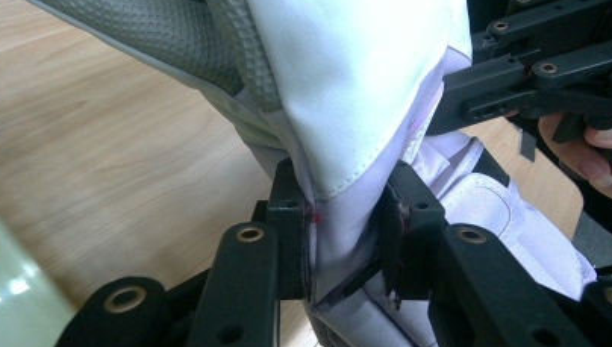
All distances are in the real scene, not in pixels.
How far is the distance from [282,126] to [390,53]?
3.1cm

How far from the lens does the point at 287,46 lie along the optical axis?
0.213 ft

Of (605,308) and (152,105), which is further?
(152,105)

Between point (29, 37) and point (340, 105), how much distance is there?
1.033ft

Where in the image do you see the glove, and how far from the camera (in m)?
[346, 128], 0.071 m

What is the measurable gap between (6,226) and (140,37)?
204mm

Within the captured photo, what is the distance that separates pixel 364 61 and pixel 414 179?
0.116 ft

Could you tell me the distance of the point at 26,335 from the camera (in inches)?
7.18

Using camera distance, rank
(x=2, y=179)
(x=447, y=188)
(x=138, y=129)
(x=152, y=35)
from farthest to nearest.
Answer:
(x=138, y=129), (x=2, y=179), (x=447, y=188), (x=152, y=35)

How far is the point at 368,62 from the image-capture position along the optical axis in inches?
2.67

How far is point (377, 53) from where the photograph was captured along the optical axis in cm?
7.1

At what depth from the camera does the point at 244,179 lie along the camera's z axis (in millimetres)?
270

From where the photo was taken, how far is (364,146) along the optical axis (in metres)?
0.074

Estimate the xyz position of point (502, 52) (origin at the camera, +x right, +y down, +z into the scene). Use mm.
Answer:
(83, -51, 137)

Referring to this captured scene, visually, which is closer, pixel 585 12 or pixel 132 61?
pixel 585 12

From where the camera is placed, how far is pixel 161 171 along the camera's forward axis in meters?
0.249

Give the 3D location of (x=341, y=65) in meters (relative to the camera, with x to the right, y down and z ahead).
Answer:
(0.007, -0.022, 0.066)

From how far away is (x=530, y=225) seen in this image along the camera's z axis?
108 mm
